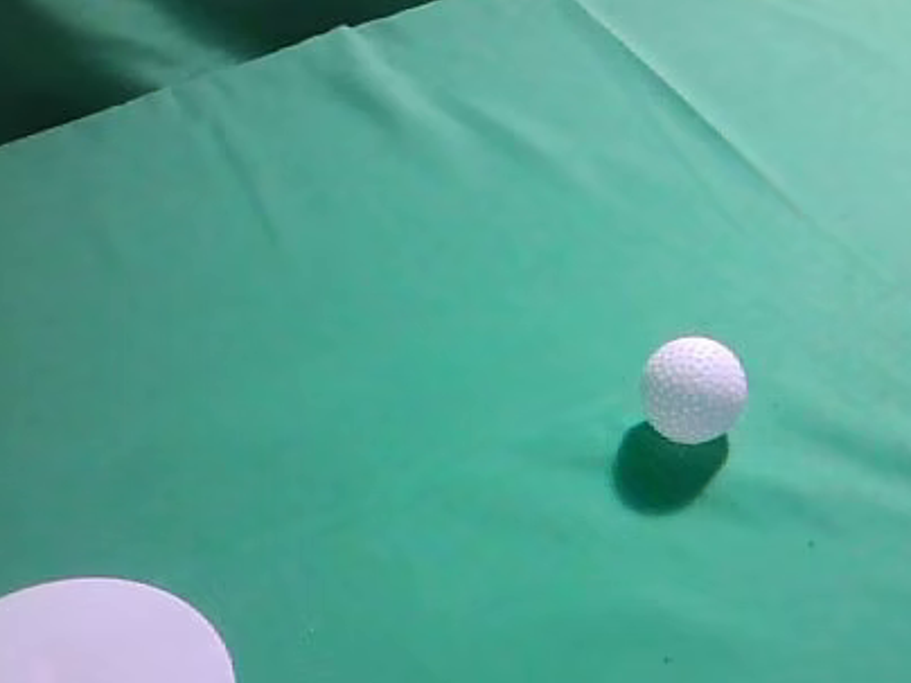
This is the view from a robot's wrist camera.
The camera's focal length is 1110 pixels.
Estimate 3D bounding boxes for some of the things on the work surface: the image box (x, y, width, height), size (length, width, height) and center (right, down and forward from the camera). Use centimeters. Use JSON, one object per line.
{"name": "white golf ball", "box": [643, 336, 106, 108], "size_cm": [3.7, 2.9, 3.8], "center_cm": [9.1, 2.3, 41.4]}

